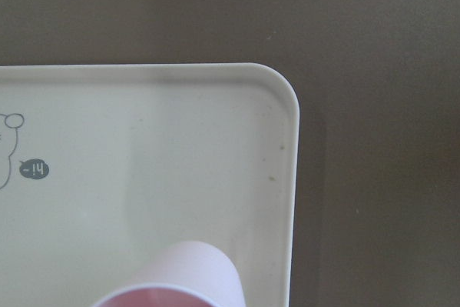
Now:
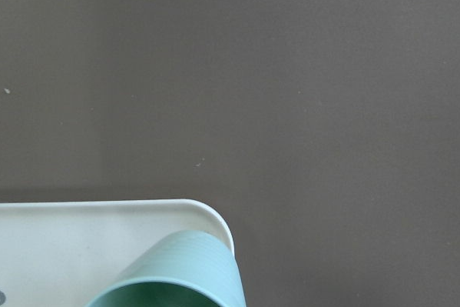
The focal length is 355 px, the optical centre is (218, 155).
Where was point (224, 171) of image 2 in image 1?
[296, 40]
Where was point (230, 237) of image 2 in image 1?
[296, 105]
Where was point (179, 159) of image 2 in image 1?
[248, 28]
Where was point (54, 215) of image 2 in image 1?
[113, 85]
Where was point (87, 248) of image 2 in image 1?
[141, 119]
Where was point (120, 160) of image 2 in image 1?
[187, 29]
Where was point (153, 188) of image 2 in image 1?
[217, 58]
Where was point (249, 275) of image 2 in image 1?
[311, 153]
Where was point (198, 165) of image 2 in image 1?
[268, 33]
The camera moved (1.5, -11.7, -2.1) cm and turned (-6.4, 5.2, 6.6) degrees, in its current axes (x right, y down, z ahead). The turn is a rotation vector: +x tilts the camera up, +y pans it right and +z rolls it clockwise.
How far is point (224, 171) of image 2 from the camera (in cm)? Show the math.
Same point in image 1: (296, 40)
Lens distortion: small
Corrected for the turn = (296, 40) rotated by (6.4, -5.2, -6.6) degrees = (249, -10)
Shift in y = -10 - 171 = -181 px
Pixels from centre = -10 - 155 = -165 px
Depth = (focal length * move down - pixels from centre * move ahead) / shift = (355 * (-11.7) - (-165) * (-2.1)) / (-181) = (-4153.5 - 346.5) / (-181) = -4500 / (-181) = 24.9 cm
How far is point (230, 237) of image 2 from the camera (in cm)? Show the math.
Same point in image 1: (296, 105)
Lens distortion: small
Corrected for the turn = (296, 105) rotated by (6.4, -5.2, -6.6) degrees = (256, 58)
Shift in y = 58 - 237 = -179 px
Pixels from centre = 58 - 155 = -97 px
Depth = (focal length * move down - pixels from centre * move ahead) / shift = (355 * (-11.7) - (-97) * (-2.1)) / (-179) = (-4153.5 - 203.7) / (-179) = -4357.2 / (-179) = 24.3 cm
